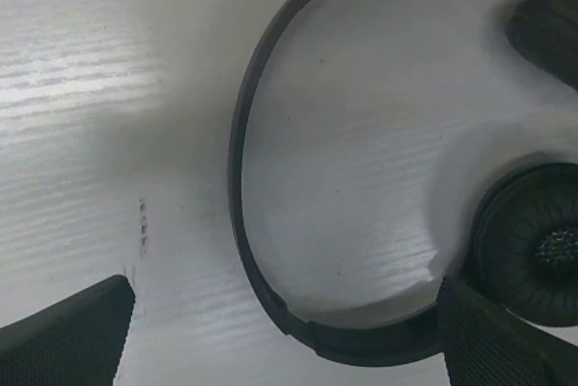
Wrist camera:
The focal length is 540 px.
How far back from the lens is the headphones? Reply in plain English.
Its depth is about 21.4 cm.
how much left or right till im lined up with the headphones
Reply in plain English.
11.0 cm to the right, roughly.
